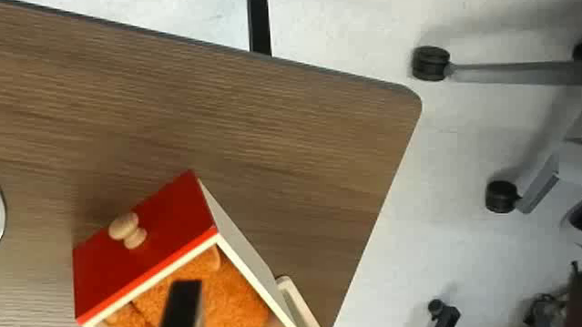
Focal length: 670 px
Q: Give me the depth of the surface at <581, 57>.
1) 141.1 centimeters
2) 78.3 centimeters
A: 1
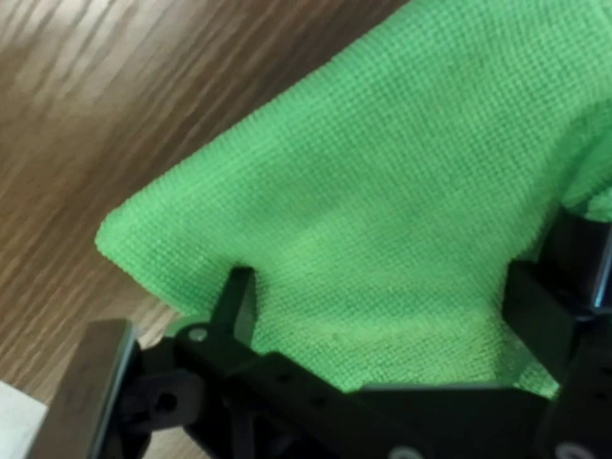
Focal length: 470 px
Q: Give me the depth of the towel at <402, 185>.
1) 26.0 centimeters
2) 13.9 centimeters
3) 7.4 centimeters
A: 2
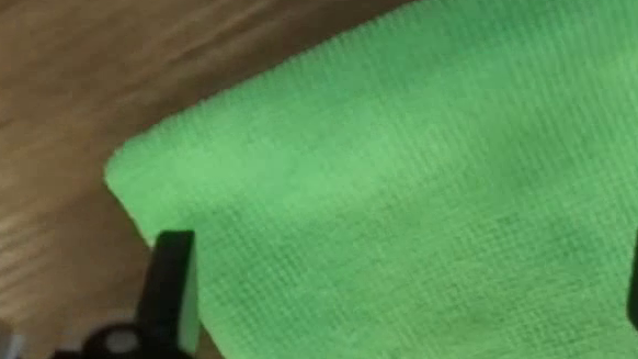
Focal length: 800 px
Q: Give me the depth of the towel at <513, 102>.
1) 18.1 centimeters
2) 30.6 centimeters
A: 1
